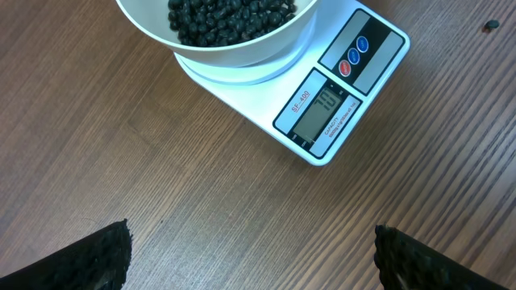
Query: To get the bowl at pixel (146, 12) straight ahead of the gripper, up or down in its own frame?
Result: The gripper should go up.
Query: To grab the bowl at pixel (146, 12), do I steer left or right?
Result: It's left for the bowl at pixel (146, 12).
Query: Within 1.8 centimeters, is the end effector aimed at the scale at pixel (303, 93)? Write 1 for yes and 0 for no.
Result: 0
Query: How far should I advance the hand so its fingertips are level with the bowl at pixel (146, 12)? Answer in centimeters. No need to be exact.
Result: 16 centimeters ahead.
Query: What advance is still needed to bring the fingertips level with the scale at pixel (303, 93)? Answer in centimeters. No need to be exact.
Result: 17 centimeters along the approach axis.
